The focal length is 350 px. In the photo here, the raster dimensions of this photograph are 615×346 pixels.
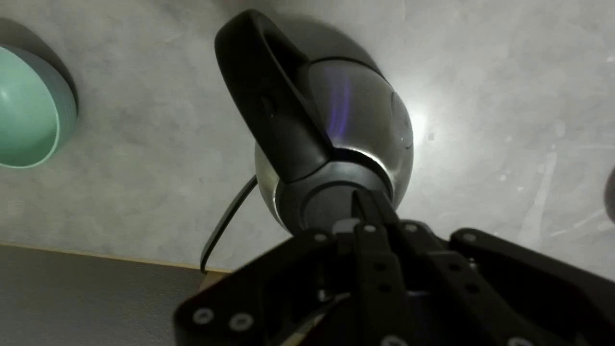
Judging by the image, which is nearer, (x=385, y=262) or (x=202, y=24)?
(x=385, y=262)

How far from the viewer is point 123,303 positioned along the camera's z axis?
0.569 m

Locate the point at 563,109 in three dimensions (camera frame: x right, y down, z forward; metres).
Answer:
(0.305, -0.077, 0.420)

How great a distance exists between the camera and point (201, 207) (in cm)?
52.5

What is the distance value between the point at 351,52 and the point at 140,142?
311 mm

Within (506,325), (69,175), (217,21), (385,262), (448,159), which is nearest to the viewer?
(506,325)

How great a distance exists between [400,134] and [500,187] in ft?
0.870

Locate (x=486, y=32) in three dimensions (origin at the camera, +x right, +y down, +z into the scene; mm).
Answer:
(201, -159, 395)

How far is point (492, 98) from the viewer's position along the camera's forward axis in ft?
1.387

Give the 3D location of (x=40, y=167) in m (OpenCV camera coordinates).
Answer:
(-0.399, -0.011, 0.526)

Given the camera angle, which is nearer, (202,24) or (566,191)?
(202,24)

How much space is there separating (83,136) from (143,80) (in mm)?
131

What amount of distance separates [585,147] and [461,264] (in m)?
0.453

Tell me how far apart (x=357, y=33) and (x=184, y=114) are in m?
0.245

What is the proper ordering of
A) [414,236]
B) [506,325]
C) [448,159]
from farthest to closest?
1. [448,159]
2. [414,236]
3. [506,325]

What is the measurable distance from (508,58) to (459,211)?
7.96 inches

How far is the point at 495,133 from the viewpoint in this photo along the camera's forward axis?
438 mm

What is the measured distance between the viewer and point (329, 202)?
0.230 metres

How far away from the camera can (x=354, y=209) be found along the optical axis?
0.527ft

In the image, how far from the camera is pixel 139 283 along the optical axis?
58.3cm

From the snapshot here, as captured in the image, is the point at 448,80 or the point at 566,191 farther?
the point at 566,191

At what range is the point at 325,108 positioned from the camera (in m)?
0.266

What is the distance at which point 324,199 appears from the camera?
231 mm
